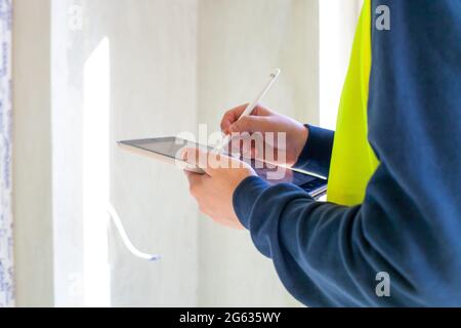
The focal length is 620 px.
**Question:** What's the range from the camera to the tablet computer at column 261, row 169?
(a) 35.8 centimeters (b) 78.3 centimeters (c) 170.8 centimeters (d) 16.4 centimeters
**Answer:** b

**Question:** How wide do my fingers need to spread to hold the white stylus at column 253, row 105?
**Answer:** 0.8 centimeters

**Question:** What distance is there between the tablet computer at column 261, row 169 and the white stylus at column 253, row 105?
(a) 6.4 centimeters (b) 10.0 centimeters (c) 4.1 centimeters (d) 2.6 centimeters
**Answer:** b

**Question:** What is the longest measurement of the tablet computer at column 261, row 169?
(a) 17.8 centimeters (b) 25.9 centimeters
**Answer:** b

**Question:** camera to the sweatshirt sleeve at column 317, row 152 distance pls
(a) 40.5 centimeters (b) 80.1 centimeters (c) 10.3 centimeters (d) 20.4 centimeters
**Answer:** b

